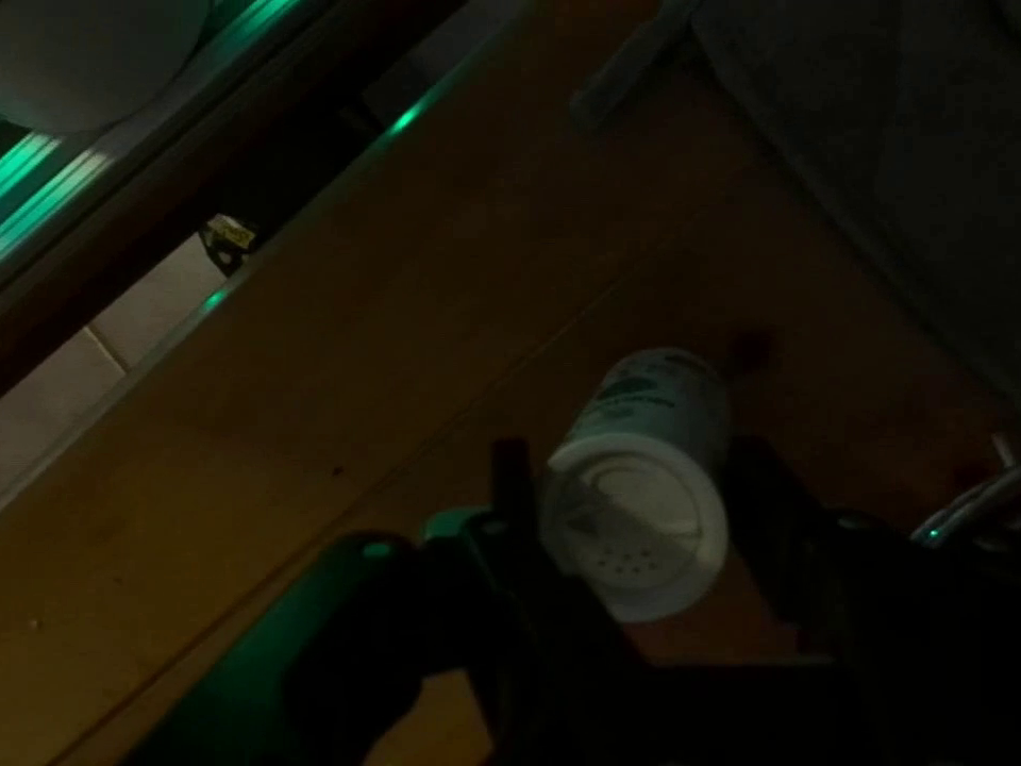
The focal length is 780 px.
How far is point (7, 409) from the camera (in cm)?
111.5
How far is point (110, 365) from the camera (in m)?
1.094
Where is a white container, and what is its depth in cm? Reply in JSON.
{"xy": [631, 509], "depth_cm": 15.6}
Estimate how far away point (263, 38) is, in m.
0.342
